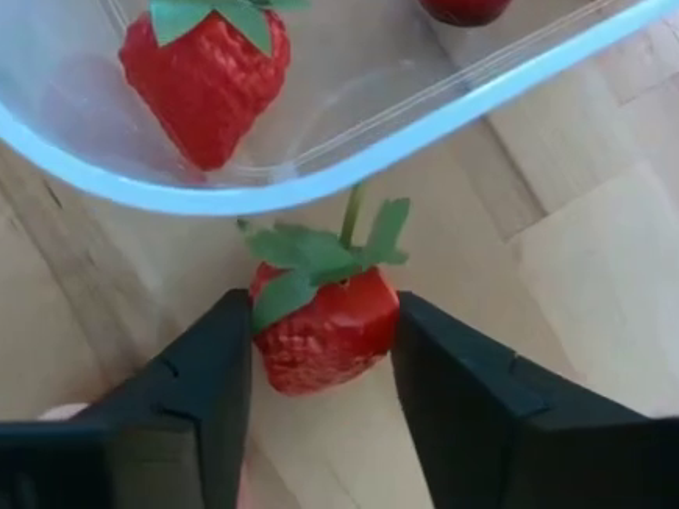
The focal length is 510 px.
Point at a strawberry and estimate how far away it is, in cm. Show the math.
Location: (205, 50)
Edges: (124, 42), (285, 69)
Span in pixels = √((285 − 124)² + (69 − 42)²) = 163 px
Actual span ≈ 3.1 cm
Distance = focal length × actual span ÷ span in pixels = 510 × 3.1 ÷ 163 = 9.7 cm
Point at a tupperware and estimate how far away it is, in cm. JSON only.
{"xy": [22, 10], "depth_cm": 11.9}
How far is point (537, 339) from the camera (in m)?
0.124
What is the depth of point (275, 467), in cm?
11.9
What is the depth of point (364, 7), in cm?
12.1
